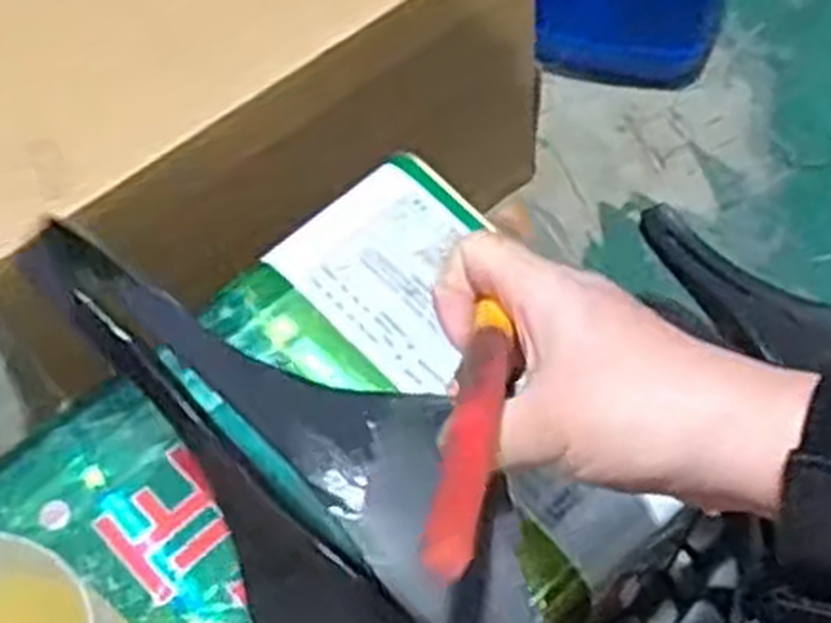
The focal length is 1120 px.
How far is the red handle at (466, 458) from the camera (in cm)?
30.8
